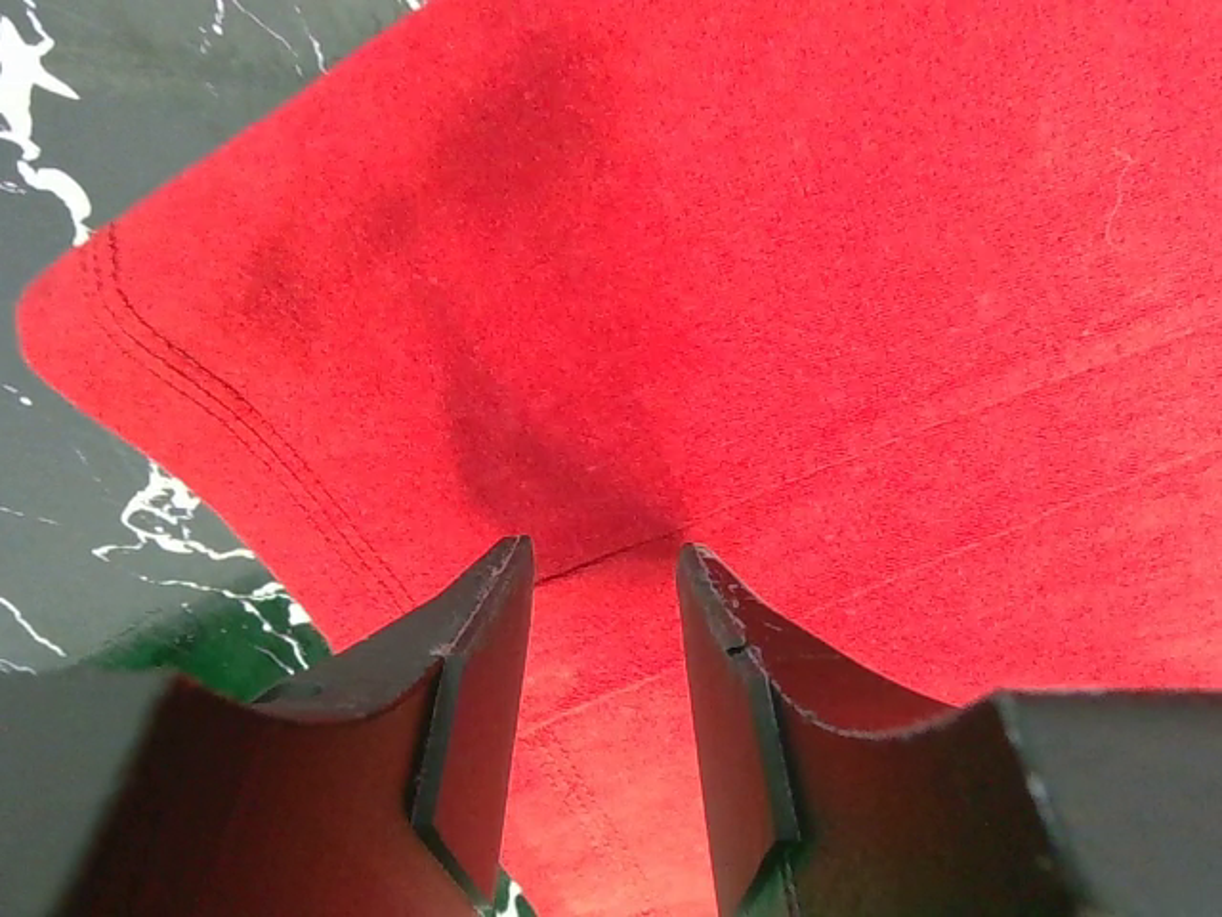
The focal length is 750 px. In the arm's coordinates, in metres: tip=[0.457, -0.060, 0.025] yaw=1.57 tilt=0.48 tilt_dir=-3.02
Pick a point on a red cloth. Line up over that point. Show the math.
Red cloth: at (829, 291)
Where the gripper would land: (607, 542)
Offset right in the image ≈ 0.040 m
Offset up in the image ≈ 0.054 m
Image right, in the arm's axes = (cos(yaw), sin(yaw)) = (cos(1.57), sin(1.57)) = (0.001, 1.000)
Image up, in the arm's axes = (-sin(yaw), cos(yaw)) = (-1.000, 0.001)
Move = offset right × image right + offset up × image up = 0.040 × (0.001, 1.000) + 0.054 × (-1.000, 0.001) = (-0.054, 0.040) m
Target = tip + move = (0.457, -0.060) + (-0.054, 0.040) = (0.403, -0.020) m
Length of the move = √((-0.054)² + 0.040²) = 0.067 m
Already lined up (within 0.02 m)? 0.067 ≥ 0.02, so no
